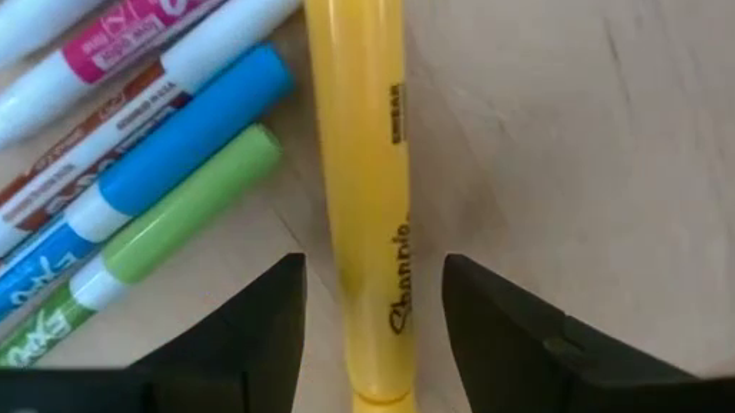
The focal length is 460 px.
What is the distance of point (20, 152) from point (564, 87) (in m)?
0.136

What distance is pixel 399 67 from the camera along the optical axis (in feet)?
0.301

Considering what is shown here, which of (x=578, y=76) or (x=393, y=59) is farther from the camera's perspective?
(x=578, y=76)

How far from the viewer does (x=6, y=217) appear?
105 mm

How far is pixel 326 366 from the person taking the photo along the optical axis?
13.9 centimetres

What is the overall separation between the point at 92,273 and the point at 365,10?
9.1 cm

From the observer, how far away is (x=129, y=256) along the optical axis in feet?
0.367

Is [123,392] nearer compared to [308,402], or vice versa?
[123,392]

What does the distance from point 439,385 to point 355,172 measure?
3.30 inches

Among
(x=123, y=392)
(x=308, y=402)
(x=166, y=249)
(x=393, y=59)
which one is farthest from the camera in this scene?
(x=308, y=402)

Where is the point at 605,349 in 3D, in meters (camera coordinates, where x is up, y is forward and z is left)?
(-0.020, 0.065, -0.032)

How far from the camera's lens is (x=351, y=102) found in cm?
9.0

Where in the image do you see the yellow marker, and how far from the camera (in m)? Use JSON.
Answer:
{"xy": [365, 193], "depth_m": 0.095}

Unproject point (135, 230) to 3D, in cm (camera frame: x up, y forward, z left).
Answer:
(-0.6, 11.0, 5.7)

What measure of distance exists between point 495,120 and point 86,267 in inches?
4.34

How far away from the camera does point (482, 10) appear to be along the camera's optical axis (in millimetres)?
112

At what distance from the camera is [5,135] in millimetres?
101

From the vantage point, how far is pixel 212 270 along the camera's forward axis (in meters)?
0.126
